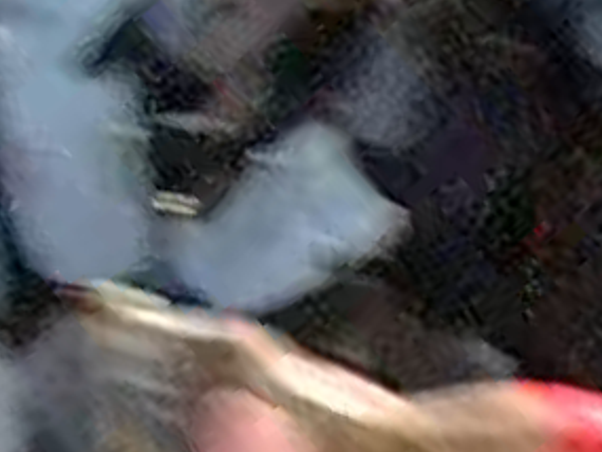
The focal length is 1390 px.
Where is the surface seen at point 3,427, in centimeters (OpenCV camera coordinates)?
(-17.4, 11.8, 80.1)

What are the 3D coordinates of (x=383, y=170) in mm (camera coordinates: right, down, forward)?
(42, -29, 724)

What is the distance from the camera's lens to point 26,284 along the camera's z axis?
0.84 m

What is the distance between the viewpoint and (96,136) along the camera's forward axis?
81.7cm

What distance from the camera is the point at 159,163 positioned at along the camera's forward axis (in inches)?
30.96

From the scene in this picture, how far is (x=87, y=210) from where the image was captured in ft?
2.66

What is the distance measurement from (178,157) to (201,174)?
0.064 feet

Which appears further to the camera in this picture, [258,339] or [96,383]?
[96,383]

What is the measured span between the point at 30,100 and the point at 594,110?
347mm

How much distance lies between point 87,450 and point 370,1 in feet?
0.98

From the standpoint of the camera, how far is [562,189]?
0.69m

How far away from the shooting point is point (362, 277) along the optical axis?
73.6 centimetres

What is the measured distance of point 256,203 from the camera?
2.455 ft

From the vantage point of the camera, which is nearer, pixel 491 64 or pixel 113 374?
pixel 491 64

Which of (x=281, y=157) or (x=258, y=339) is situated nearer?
(x=258, y=339)

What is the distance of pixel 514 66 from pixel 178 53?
20.3 centimetres

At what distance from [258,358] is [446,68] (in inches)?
12.94

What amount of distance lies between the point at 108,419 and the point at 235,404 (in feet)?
1.33

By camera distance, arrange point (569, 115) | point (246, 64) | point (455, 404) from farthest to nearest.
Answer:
point (246, 64)
point (569, 115)
point (455, 404)

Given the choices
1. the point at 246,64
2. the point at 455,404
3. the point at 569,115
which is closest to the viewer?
the point at 455,404

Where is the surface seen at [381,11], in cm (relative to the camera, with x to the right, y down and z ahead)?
(4.0, -10.7, 70.7)

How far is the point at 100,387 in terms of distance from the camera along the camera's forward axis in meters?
0.81

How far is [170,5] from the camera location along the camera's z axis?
79.9 cm
